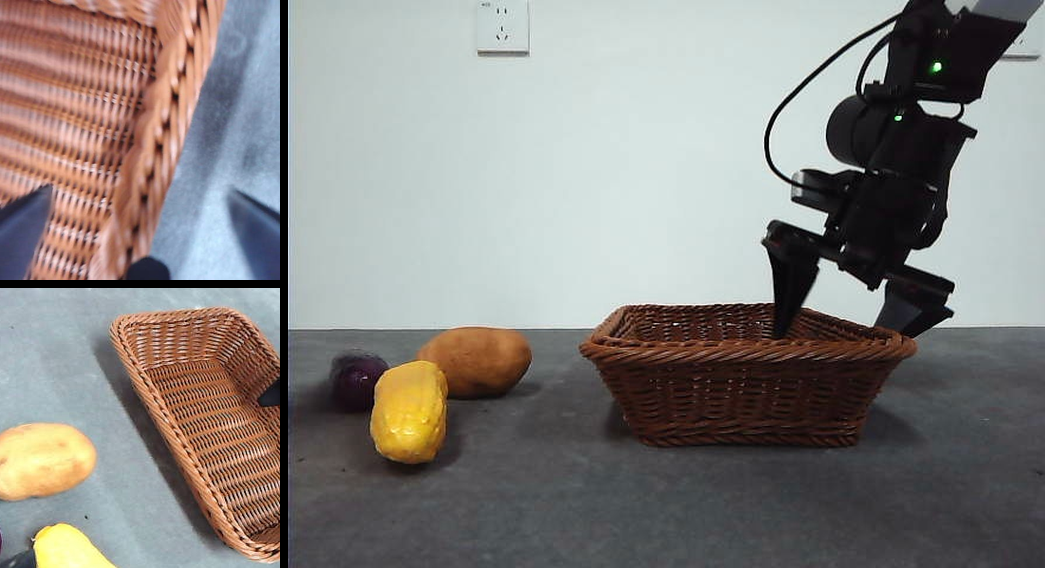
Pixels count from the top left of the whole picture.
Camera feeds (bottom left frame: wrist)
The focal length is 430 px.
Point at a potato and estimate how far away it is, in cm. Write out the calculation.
Location: (37, 462)
Edge pixels: (31, 423), (42, 496)
Size in the image = √((42 - 31)² + (496 - 423)²) = 74 px
True size ≈ 6.2 cm
Depth = focal length × true size / size in the image = 430 × 6.2 / 74 = 36.0 cm
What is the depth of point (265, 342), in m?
0.526
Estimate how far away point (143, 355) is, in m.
0.499
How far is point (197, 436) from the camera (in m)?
0.480
